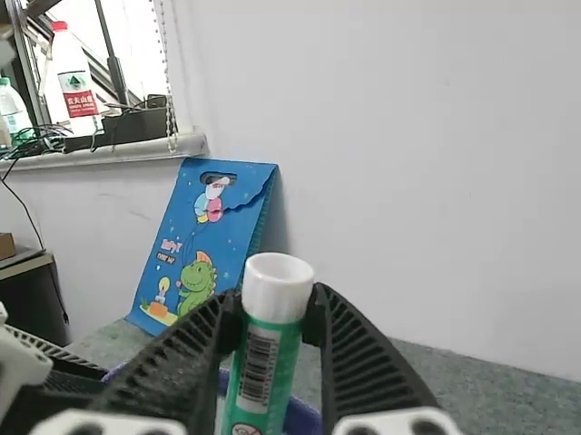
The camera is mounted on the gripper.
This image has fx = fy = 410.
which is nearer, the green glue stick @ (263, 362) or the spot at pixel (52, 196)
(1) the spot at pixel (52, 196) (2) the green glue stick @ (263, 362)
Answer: 2
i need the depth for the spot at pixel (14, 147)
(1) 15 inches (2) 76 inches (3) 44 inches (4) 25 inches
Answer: 3
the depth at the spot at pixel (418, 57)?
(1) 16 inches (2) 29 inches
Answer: 1
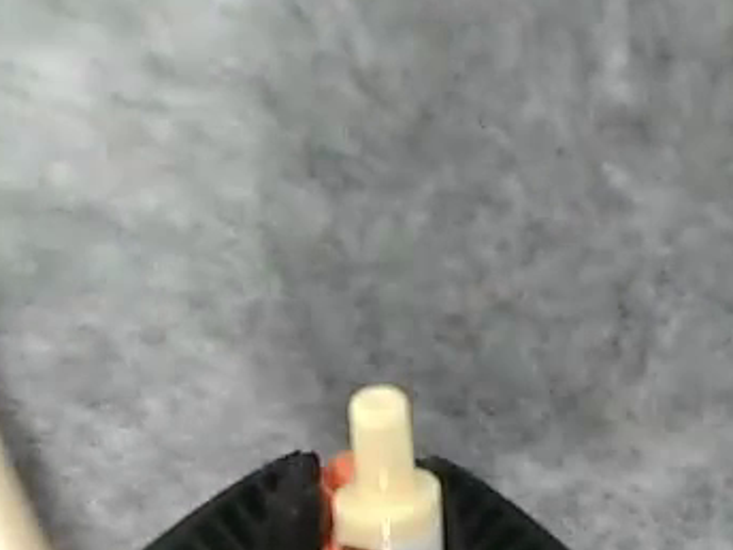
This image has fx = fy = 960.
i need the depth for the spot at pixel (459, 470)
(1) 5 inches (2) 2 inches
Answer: 1
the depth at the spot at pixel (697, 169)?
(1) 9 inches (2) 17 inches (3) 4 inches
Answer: 3
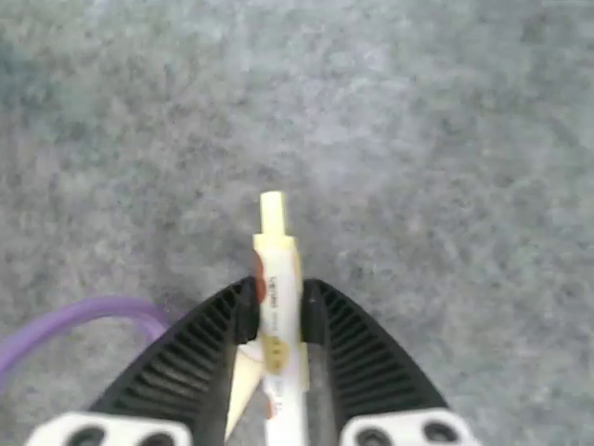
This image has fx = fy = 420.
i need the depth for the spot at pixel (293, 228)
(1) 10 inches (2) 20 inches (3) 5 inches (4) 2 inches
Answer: 3
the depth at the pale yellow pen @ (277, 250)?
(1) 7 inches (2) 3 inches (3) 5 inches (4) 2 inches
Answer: 3
